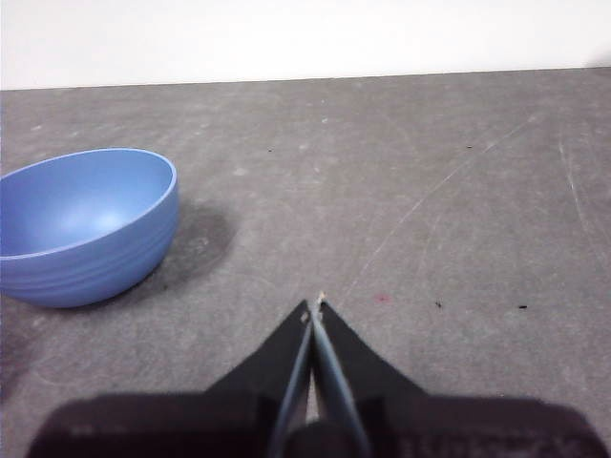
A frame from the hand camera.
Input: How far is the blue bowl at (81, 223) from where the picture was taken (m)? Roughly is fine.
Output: 0.36
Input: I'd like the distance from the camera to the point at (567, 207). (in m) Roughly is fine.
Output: 0.37
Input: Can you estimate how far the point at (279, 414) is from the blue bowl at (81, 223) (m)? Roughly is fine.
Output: 0.35
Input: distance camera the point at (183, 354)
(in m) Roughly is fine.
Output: 0.27
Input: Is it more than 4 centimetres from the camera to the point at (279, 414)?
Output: yes
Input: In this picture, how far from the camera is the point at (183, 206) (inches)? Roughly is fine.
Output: 16
